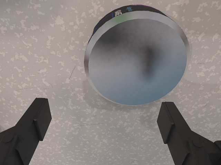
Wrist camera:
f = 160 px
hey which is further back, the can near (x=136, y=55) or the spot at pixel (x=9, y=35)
I'd go with the spot at pixel (x=9, y=35).
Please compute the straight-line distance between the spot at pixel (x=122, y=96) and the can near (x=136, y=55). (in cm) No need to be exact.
Around 4 cm, point to point.
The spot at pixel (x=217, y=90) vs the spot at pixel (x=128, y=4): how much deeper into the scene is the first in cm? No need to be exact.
It's 5 cm farther away.
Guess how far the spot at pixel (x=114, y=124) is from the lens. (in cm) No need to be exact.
I'd say 22 cm.
